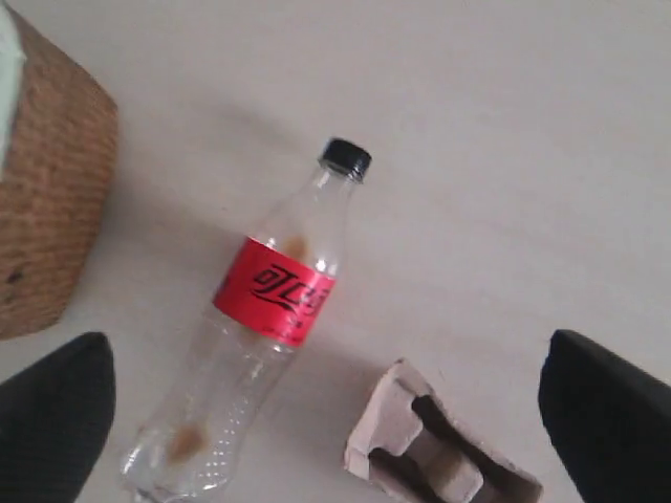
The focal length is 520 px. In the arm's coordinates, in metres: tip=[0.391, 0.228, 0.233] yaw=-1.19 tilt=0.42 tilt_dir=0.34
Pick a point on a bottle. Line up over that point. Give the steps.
Bottle: at (271, 296)
Going straight down, the gripper lands at: (320, 303)
Error right in the picture ≈ -0.028 m
Error up in the picture ≈ 0.005 m
Picture right, in the arm's axes = (cos(yaw), sin(yaw)) = (cos(-1.19), sin(-1.19)) = (0.372, -0.928)
Picture up, in the arm's axes = (-sin(yaw), cos(yaw)) = (0.928, 0.372)
Move = error right × picture right + error up × picture up = -0.028 × (0.372, -0.928) + 0.005 × (0.928, 0.372) = (-0.006, 0.028) m
Target = tip + move = (0.391, 0.228) + (-0.006, 0.028) = (0.385, 0.256) m
Distance to move = √((-0.006)² + 0.028²) = 0.029 m
Already lined up (within 0.02 m)? 0.029 ≥ 0.02, so no
